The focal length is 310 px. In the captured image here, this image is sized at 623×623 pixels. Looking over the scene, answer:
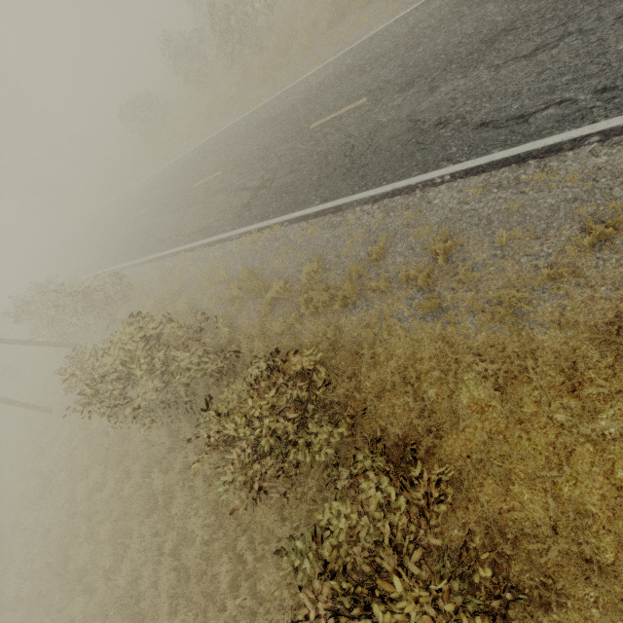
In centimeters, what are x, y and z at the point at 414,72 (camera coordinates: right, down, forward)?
(287, -668, 871)

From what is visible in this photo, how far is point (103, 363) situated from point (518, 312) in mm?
8678

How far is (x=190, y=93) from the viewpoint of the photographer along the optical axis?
22.7 m

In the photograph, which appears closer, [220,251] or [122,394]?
[122,394]

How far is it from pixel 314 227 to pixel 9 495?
2022 cm

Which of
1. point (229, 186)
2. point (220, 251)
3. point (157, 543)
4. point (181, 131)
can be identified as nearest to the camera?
point (157, 543)

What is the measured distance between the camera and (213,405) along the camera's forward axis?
205 inches

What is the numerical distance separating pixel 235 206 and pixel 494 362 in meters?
10.5

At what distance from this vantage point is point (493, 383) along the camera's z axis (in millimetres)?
5109

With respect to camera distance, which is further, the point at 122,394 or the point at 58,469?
the point at 58,469

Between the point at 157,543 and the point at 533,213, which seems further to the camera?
the point at 157,543

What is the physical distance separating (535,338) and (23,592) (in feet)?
58.6

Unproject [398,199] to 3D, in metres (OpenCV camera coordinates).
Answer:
(2.16, -2.78, 7.71)

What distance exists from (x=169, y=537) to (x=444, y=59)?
14228 mm

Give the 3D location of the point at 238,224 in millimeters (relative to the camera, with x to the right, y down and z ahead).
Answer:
(-2719, -3267, 11680)

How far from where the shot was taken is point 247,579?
6582 millimetres

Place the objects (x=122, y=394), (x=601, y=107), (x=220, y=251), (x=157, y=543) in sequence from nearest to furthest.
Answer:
(x=601, y=107) < (x=122, y=394) < (x=157, y=543) < (x=220, y=251)

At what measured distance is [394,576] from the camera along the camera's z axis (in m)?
2.95

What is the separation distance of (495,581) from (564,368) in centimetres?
312

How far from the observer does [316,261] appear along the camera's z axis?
329 inches

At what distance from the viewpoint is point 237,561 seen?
22.3 feet

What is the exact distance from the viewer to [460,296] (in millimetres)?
5883

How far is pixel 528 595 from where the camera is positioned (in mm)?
4160
